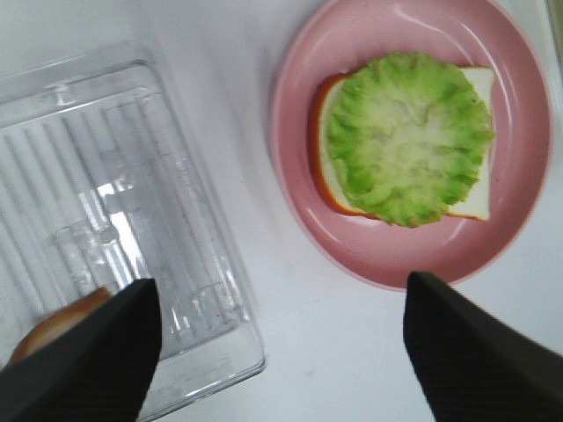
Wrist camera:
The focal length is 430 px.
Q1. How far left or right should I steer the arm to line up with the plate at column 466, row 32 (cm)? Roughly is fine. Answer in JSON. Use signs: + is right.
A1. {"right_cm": 14}

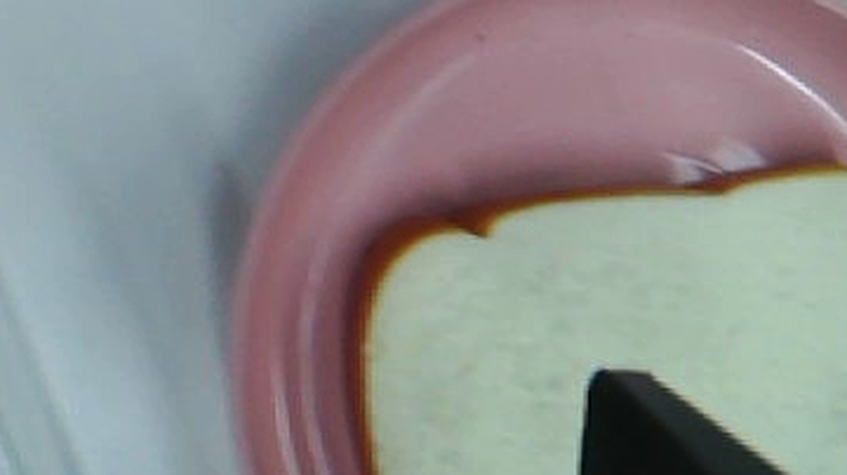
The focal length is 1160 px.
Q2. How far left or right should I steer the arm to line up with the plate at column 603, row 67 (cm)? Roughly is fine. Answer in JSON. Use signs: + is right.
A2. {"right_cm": 9}

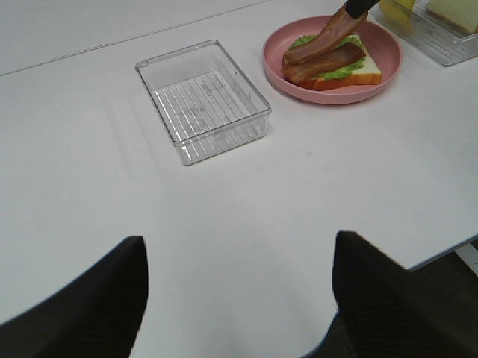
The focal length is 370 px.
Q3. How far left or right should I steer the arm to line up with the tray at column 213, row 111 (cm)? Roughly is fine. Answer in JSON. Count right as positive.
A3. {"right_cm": -3}

